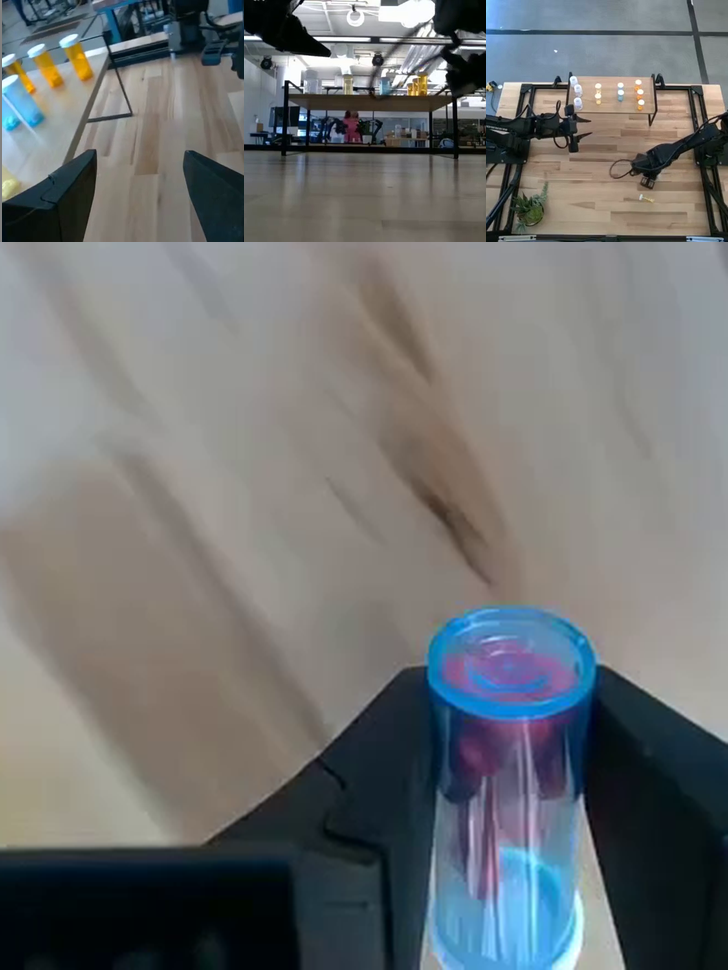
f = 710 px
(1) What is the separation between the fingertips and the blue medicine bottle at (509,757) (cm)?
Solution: 2.1
